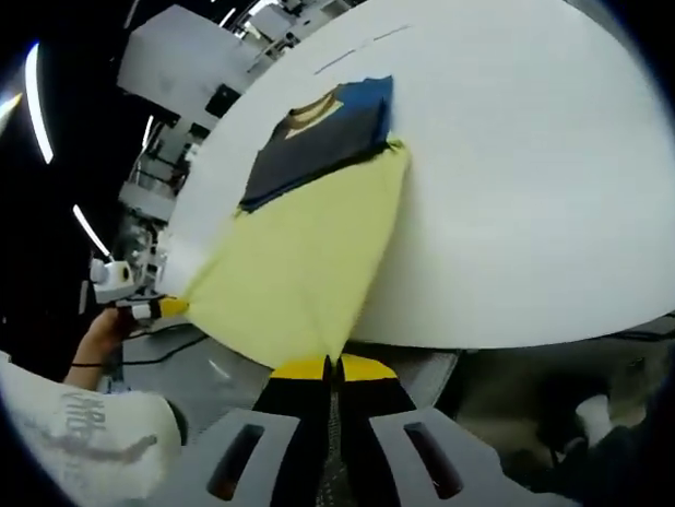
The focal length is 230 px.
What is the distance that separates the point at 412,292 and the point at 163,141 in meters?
7.50

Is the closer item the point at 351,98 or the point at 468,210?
the point at 468,210

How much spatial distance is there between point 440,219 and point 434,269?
43 mm

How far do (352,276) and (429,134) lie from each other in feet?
0.55

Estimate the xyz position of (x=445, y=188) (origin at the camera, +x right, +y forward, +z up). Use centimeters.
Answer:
(9.5, 18.3, 5.7)

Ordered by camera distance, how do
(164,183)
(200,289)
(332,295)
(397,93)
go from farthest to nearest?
(164,183), (200,289), (397,93), (332,295)

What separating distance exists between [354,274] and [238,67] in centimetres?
325.0

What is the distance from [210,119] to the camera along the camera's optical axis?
100.56 inches

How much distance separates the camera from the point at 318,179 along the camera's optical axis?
0.26 m

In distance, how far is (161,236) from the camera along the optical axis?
3.748ft

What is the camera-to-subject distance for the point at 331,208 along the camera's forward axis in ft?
0.72

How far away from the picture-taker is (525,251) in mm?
126

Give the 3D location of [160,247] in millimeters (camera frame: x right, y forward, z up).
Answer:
(-1067, 1096, 37)

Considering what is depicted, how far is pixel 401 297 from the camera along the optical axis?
184 mm

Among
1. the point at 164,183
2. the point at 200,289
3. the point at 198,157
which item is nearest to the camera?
the point at 200,289

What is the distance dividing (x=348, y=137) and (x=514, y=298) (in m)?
0.24

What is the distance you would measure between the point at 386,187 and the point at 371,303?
0.339ft

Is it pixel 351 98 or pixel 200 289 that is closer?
pixel 351 98

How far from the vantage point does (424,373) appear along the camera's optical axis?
0.502ft

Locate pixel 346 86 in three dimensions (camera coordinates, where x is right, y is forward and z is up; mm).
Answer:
(17, 326, 289)

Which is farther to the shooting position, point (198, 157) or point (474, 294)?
point (198, 157)

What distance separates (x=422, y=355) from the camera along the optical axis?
0.524 ft

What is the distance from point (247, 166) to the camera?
0.52 metres
